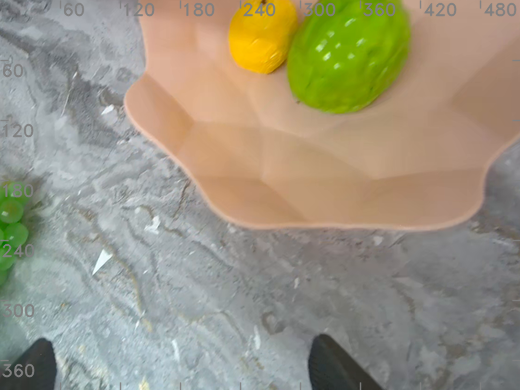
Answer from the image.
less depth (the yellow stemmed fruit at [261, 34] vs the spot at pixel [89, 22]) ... The yellow stemmed fruit at [261, 34].
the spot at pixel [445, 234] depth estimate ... 9.2 inches.
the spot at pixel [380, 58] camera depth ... 7.9 inches.
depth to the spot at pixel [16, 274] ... 8.7 inches.
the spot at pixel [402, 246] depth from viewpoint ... 9.1 inches.
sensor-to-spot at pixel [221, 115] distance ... 9.6 inches.
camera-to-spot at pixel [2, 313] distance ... 8.3 inches.
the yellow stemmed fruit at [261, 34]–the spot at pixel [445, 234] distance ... 6.7 inches.
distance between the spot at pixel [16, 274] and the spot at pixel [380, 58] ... 11.8 inches.
